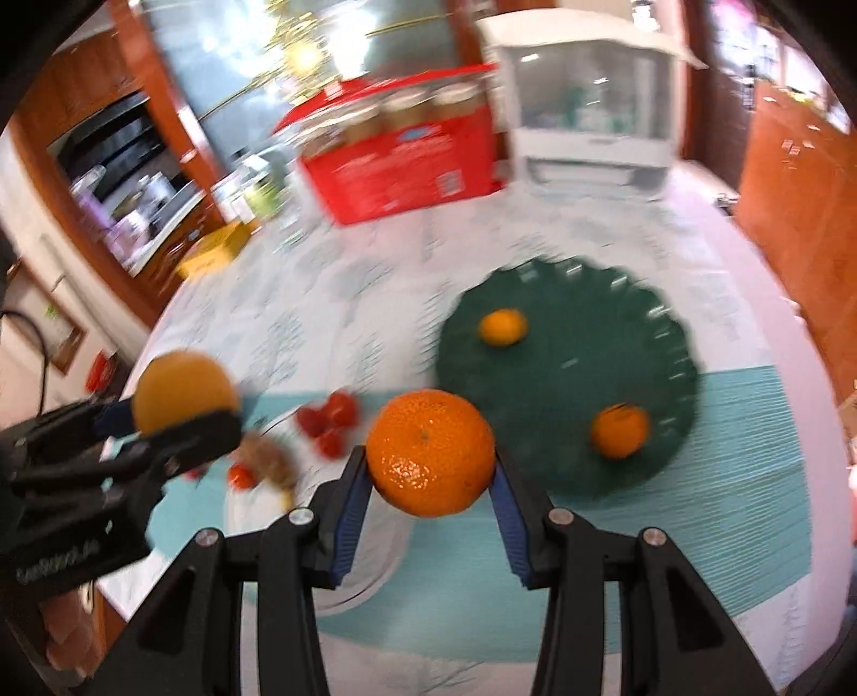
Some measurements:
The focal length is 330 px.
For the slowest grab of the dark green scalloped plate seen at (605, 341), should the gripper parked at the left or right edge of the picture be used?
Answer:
left
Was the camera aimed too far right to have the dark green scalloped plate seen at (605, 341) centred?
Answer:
no
